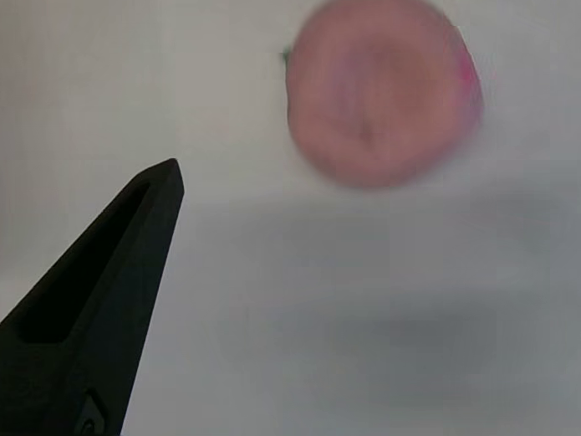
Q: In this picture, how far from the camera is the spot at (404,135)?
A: approximately 167 millimeters
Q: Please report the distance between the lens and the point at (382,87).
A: approximately 165 millimeters
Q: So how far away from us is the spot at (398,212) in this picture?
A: approximately 211 millimeters
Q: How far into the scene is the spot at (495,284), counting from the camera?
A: approximately 210 millimeters
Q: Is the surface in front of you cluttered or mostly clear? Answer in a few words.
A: Mostly clear
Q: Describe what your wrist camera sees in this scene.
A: A blurry, roundish pink object with a dimpled middle, a brighter pink patch on its right and a bit of green on its left sits near the top of the view. It is on a plain whitish-grey surface with soft shadows. A black, pointed gripper finger reaches in from the lower left.
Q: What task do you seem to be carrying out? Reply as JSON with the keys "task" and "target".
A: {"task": "possibly approaching an object to pick it up, or having just released it", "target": "roundish pink object"}
